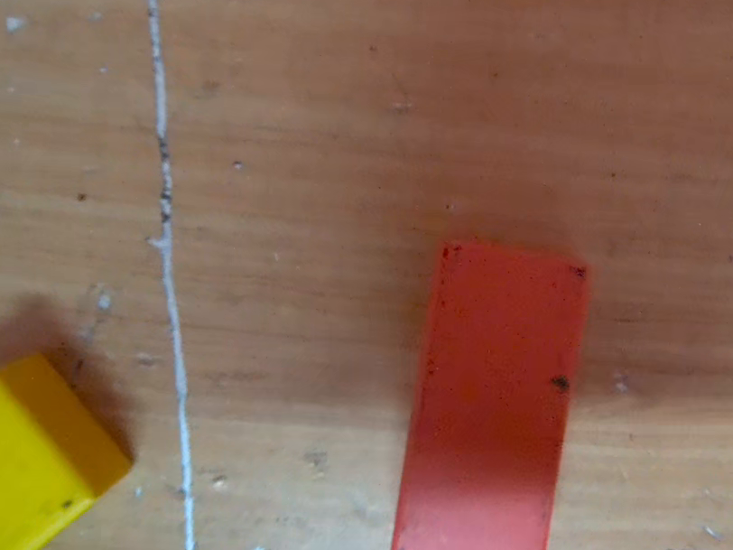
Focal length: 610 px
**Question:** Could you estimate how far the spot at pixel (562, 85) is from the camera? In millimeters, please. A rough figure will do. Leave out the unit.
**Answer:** 120

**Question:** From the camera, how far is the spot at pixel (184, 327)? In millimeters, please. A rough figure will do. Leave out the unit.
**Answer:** 139

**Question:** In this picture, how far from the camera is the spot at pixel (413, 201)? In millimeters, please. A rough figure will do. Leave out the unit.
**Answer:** 128

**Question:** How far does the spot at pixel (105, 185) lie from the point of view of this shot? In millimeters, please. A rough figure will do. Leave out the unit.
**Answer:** 139

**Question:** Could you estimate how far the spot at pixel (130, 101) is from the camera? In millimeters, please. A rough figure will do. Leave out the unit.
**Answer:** 136

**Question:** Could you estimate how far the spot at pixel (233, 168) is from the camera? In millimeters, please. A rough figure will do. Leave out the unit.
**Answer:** 134

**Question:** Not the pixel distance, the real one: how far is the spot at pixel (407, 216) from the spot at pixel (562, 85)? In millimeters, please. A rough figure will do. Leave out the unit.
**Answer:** 42

